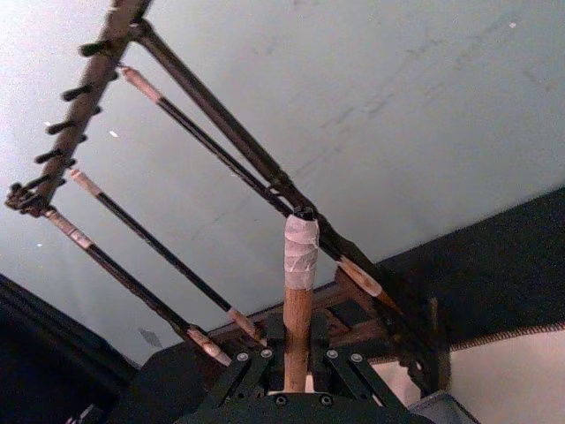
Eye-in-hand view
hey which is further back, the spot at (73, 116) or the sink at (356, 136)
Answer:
I can't see the sink here.
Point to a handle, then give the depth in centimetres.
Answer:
(297, 301), 14.3 centimeters
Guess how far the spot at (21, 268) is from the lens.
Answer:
Its depth is about 84.1 centimeters.
